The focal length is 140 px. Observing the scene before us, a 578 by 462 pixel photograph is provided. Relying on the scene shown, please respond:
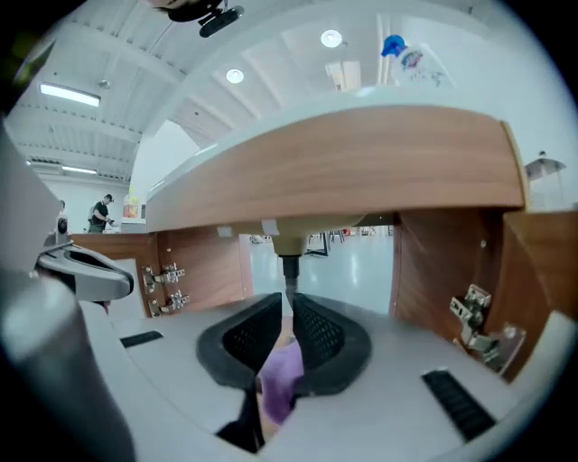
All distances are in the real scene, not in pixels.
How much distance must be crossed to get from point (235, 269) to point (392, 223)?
0.57 meters

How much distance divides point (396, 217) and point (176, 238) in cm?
61.2

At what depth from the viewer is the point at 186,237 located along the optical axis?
0.33 m

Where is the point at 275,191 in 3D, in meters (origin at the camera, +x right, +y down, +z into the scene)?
(-0.010, -0.027, 0.095)

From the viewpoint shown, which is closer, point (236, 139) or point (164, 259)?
point (236, 139)

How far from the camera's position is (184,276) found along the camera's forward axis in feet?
1.00

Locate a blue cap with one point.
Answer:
[393,44]

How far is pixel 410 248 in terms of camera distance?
0.843 ft

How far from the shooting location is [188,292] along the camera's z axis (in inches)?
12.11

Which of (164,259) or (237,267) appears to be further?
(237,267)

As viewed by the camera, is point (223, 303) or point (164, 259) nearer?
point (164, 259)

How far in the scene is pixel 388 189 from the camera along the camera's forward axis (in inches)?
2.74

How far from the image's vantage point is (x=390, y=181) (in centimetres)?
6.9

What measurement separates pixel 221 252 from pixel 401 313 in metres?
0.58

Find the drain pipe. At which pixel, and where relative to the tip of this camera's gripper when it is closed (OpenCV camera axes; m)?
(287, 263), offset (0.001, 0.020, 0.180)

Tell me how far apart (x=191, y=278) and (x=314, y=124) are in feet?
1.44

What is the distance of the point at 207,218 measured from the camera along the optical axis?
0.13 metres

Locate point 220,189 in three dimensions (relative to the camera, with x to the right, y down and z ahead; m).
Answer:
(-0.064, -0.036, 0.115)

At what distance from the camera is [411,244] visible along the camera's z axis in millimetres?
253
